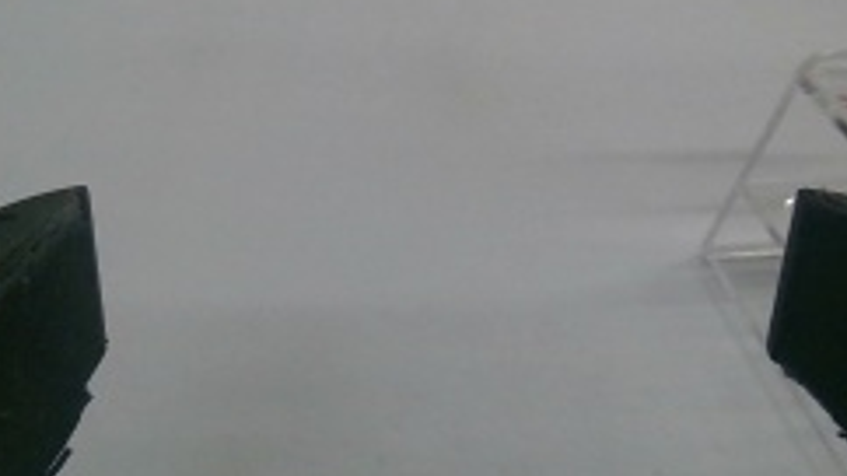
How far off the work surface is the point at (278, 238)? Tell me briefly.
It's 0.0 in up.
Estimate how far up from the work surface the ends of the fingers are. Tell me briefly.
I'd estimate 3.7 in.
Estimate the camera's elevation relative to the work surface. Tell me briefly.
It's 6.8 in up.
